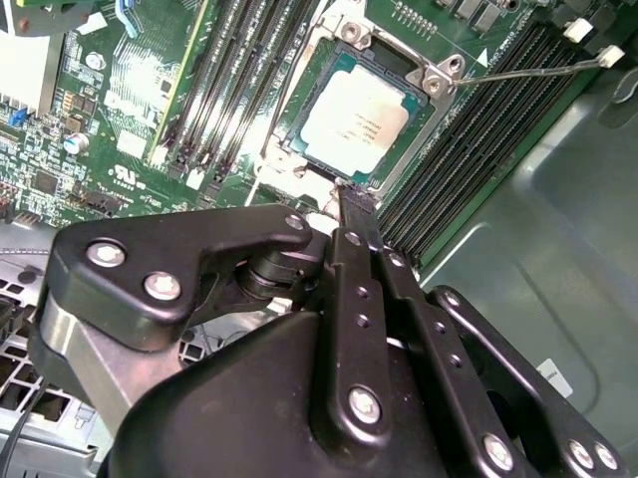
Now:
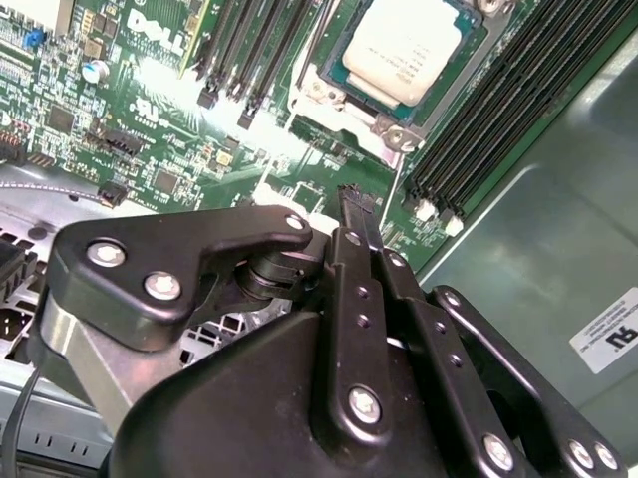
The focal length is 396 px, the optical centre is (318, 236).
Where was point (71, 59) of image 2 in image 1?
[53, 132]
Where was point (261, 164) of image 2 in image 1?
hidden
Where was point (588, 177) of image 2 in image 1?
[524, 244]
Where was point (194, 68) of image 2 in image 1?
[165, 144]
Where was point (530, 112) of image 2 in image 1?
[479, 175]
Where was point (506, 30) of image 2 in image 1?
[452, 107]
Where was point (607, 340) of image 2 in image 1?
hidden
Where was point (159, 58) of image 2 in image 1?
[135, 130]
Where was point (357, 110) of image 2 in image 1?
[317, 176]
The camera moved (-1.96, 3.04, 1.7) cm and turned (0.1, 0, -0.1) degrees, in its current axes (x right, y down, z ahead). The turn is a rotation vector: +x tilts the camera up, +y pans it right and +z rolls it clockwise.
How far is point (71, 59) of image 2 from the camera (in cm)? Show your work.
Same point in image 1: (53, 132)
Lens distortion: small
Without the rotation = (53, 132) rotated by (-0.1, 0, 0.1) degrees = (53, 132)
Disparity in y = 132 - 59 = 73 px
Pixels from centre = 132 - 236 = -104 px
Depth = (focal length * move down - pixels from centre * move ahead) / disparity = (396 * 3.04 - (-104) * 1.7) / 73 = (1203.84 - (-176.8)) / 73 = 1380.64 / 73 = 18.9 cm
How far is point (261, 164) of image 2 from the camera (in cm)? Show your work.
Same point in image 1: hidden, so can't triangulate
Estimated depth: about 21.5 cm
